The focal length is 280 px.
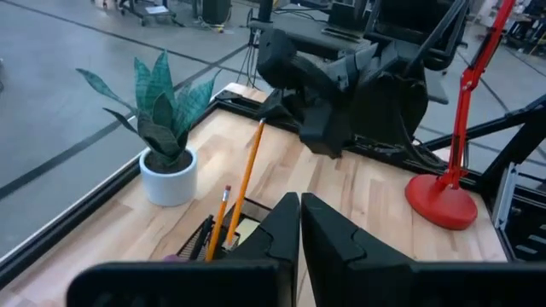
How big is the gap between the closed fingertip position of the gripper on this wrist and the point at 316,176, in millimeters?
519

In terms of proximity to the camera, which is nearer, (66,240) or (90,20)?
(66,240)

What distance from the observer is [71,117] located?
2155mm

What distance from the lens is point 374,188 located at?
0.62m

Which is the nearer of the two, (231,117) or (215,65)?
(231,117)

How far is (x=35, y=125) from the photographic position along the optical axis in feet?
6.57

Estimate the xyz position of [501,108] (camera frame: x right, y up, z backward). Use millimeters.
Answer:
(2652, 565, -3207)

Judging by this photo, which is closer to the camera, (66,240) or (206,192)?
(66,240)

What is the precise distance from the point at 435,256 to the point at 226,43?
157.36 inches

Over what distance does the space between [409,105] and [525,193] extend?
0.65 meters

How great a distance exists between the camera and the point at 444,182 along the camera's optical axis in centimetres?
58.7

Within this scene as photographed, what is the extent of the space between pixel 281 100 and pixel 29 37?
413.5cm

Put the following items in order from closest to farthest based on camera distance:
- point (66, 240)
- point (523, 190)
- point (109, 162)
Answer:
point (66, 240) < point (523, 190) < point (109, 162)

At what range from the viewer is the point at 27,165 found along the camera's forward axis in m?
1.71

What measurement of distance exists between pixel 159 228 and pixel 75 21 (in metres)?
4.52

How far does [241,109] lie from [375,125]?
56.8cm

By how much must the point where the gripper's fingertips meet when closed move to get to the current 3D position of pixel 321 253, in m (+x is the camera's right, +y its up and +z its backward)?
(0.002, -0.008, 0.034)

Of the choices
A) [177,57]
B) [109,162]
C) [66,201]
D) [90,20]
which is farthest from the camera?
[90,20]

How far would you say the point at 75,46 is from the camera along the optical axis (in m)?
3.12

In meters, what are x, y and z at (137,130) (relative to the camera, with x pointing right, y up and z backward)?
(-0.190, 0.036, -0.380)

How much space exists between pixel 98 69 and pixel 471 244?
3.31 meters

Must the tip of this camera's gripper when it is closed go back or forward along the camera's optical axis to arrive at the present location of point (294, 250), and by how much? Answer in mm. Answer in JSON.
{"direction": "back", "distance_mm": 46}

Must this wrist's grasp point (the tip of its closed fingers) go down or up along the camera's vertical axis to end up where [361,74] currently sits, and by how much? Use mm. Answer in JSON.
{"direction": "up", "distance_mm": 99}

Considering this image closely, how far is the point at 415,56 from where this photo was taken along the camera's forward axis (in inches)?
8.56

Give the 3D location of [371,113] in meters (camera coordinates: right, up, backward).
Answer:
(0.083, 0.037, -0.238)

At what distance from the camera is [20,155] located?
1.76 m

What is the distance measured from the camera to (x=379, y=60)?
0.799 ft
